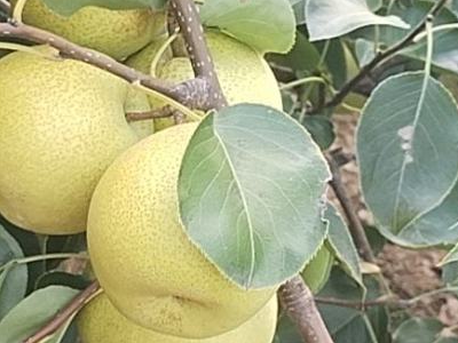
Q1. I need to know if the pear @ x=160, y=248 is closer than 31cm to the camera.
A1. no

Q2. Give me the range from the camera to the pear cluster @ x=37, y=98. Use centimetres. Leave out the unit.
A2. 64.7

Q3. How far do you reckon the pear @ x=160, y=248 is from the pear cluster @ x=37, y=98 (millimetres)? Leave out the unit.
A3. 87

